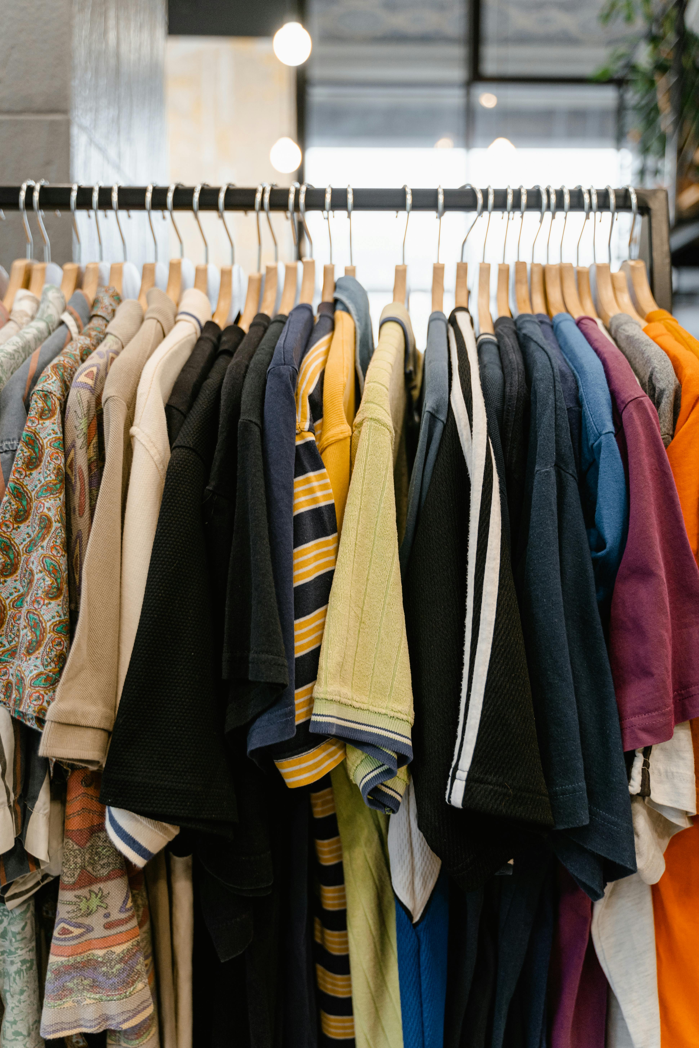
### How far is the patterned knit garment at column 309, row 571 from me, looking through this camera?
A) 1876 mm
B) 326 mm
C) 584 mm
D) 1047 mm
C) 584 mm

### camera to the blue fabric garment at column 282, row 507 distance pls
A) 129 mm
B) 571 mm
C) 271 mm
D) 1204 mm
B) 571 mm

### Between the silver hanger hook at column 41, row 218 and the gray shirt at column 429, row 427, which is nearer the lens?
A) the gray shirt
B) the silver hanger hook
A) the gray shirt

### Q: distance between the silver hanger hook at column 41, row 218 and the patterned knit garment at column 309, row 571?
A) 1700 mm
B) 487 mm
C) 910 mm
B) 487 mm

### I need the actual distance from the hanging shirt at column 569, row 646 to the surface at column 6, row 673, not the on-screen one.
A) 196 mm
B) 839 mm
C) 406 mm
C) 406 mm

### What's the depth to the surface at column 6, row 673?
A) 1105 mm
B) 583 mm
C) 2092 mm
D) 308 mm
B) 583 mm

